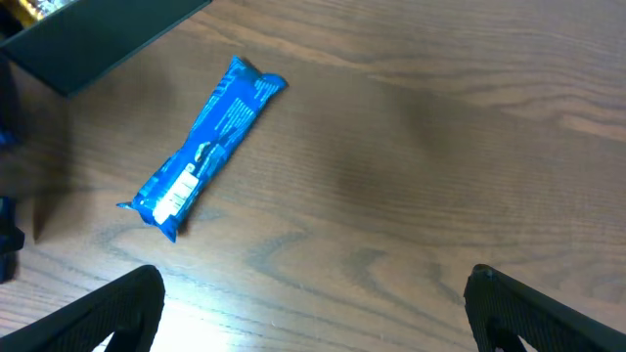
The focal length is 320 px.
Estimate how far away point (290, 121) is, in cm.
33.0
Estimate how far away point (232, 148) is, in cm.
30.4
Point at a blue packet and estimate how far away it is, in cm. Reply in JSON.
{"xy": [245, 91], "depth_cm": 28.5}
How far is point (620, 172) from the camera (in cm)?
35.1
